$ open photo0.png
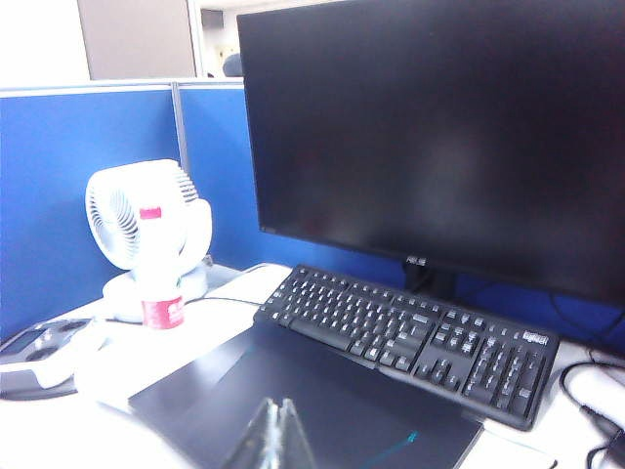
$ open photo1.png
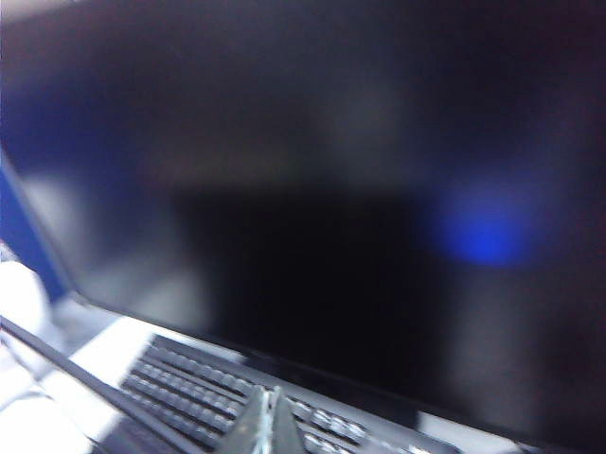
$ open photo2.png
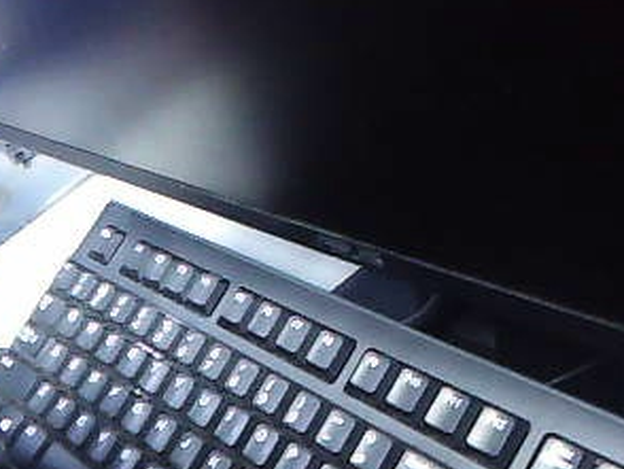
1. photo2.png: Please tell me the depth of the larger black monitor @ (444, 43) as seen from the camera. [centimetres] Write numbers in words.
Twenty-one centimetres
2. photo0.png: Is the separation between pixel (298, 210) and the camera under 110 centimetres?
Yes
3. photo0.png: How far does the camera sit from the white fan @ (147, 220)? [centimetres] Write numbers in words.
Sixty-five centimetres
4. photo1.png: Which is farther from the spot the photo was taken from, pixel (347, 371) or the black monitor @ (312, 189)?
Pixel (347, 371)
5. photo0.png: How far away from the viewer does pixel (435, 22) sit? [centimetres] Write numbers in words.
Fifty-two centimetres
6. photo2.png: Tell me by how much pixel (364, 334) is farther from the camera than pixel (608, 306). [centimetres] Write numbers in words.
Sixteen centimetres
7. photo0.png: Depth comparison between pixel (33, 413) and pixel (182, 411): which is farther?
Pixel (33, 413)
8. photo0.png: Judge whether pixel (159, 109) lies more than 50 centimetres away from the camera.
Yes
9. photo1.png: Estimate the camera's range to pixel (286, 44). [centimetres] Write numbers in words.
Twenty-five centimetres
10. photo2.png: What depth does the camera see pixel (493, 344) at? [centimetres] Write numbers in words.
Thirty-six centimetres
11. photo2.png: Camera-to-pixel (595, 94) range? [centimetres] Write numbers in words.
Nineteen centimetres
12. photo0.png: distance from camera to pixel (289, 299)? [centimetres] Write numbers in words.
Seventy-seven centimetres
